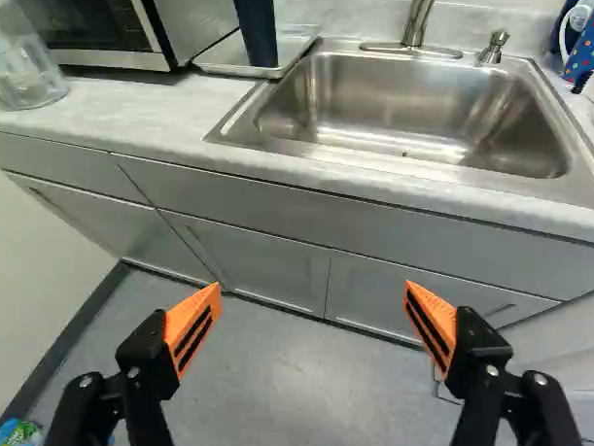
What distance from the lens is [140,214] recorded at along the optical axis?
61.0 cm

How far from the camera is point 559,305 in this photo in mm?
377

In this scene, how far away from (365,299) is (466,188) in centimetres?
38.5

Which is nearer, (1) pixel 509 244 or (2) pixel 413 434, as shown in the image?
(1) pixel 509 244

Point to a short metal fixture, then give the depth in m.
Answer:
(493, 48), 0.496 m

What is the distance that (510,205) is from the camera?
272 millimetres

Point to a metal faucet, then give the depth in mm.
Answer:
(417, 17), 505 mm

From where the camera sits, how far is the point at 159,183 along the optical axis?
0.48 meters

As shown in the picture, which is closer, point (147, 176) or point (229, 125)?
point (229, 125)

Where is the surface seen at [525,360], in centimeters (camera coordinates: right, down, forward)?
(47.2, 28.5, 42.7)

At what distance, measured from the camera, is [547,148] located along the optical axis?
0.35 metres

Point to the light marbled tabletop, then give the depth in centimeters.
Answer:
(146,110), 47.4 centimeters

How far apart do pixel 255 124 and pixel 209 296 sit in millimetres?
333

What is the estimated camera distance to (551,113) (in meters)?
0.38

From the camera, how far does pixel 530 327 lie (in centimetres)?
43.7

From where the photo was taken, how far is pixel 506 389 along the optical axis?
0.289 feet

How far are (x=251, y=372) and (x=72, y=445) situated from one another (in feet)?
2.83

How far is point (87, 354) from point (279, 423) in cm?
78.6

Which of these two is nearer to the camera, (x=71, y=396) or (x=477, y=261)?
(x=71, y=396)

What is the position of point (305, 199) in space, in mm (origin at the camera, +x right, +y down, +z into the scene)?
(14, -37, 376)
